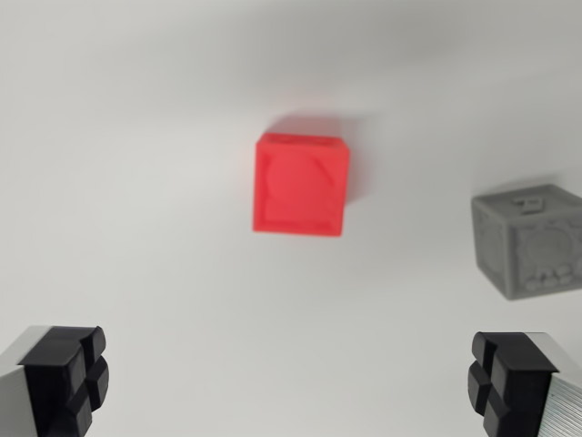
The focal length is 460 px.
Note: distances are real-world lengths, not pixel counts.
<question>What is the direct line distance between the point at (105,284) and the point at (99,55)? No need to be exact. Use a full sentence.</question>
<answer>In the real scene, the point at (105,284) and the point at (99,55) are separated by 6 in, point to point.</answer>
<question>What is the distance between the camera and the point at (319,109)? No need to be exact. Tell me briefly.</question>
<answer>The depth of the point at (319,109) is 12 in.</answer>
<question>How far away does the point at (210,55) sit from the point where this was shot? No need to be exact. Use a full sentence.</question>
<answer>From the viewpoint of this photo, the point at (210,55) is 12 in away.</answer>
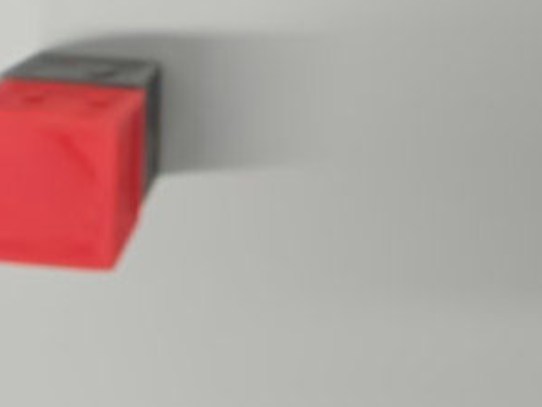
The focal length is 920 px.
<question>What is the direct line distance between the point at (86,303) and the point at (249,217)? No need to be exact. Use a full sentence.</question>
<answer>In the real scene, the point at (86,303) and the point at (249,217) are separated by 3 in, point to point.</answer>
<question>What is the distance between the camera and the point at (270,279)? No need to be exact. Tell me briefly.</question>
<answer>The depth of the point at (270,279) is 17 in.</answer>
<question>How far away does the point at (401,384) sit from the point where this was shot? No need to be exact. Use a full sentence.</question>
<answer>From the viewpoint of this photo, the point at (401,384) is 17 in away.</answer>
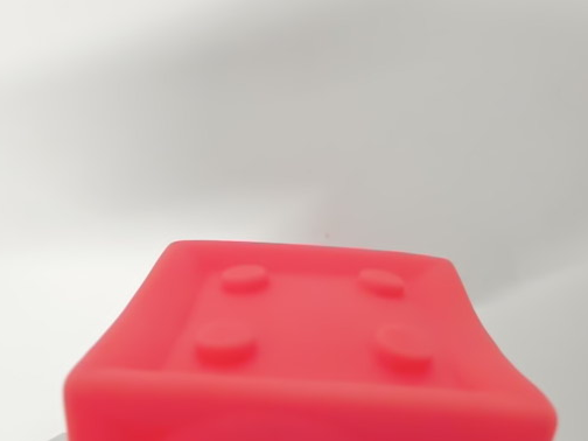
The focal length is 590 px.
<question>What is the direct line distance between the point at (203,165) and the point at (551,399)? No need to be exact. Use a full sentence.</question>
<answer>In the real scene, the point at (203,165) and the point at (551,399) are separated by 5 in, point to point.</answer>
<question>What is the distance between the camera and the point at (61,165)? No need to be exact. Tell me briefly.</question>
<answer>The depth of the point at (61,165) is 7 in.</answer>
<question>How far away does the point at (554,141) sit from the point where this was shot? No need to be exact. Use a full sentence.</question>
<answer>From the viewpoint of this photo, the point at (554,141) is 6 in away.</answer>
